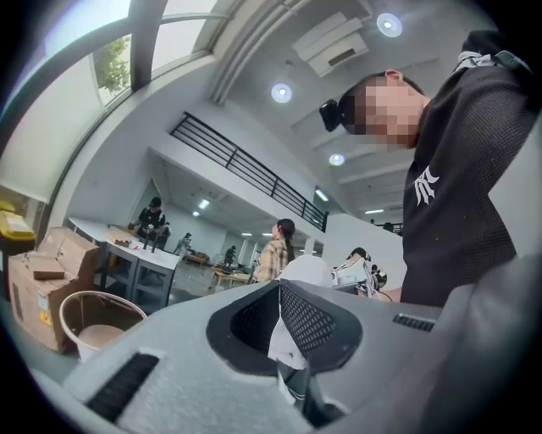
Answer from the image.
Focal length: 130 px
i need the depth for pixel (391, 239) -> 3068 mm
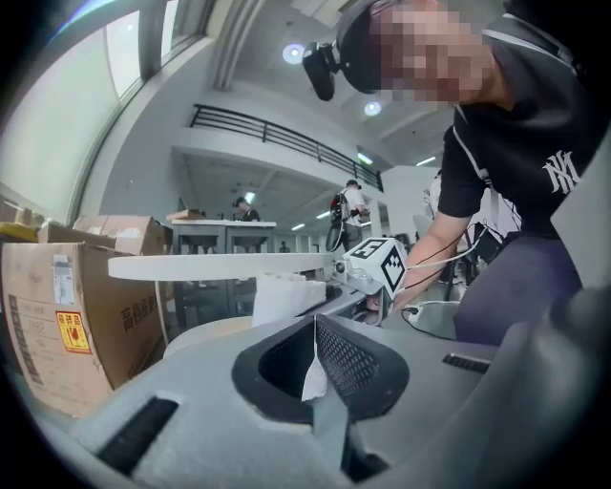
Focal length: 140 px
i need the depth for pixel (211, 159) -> 2422 mm
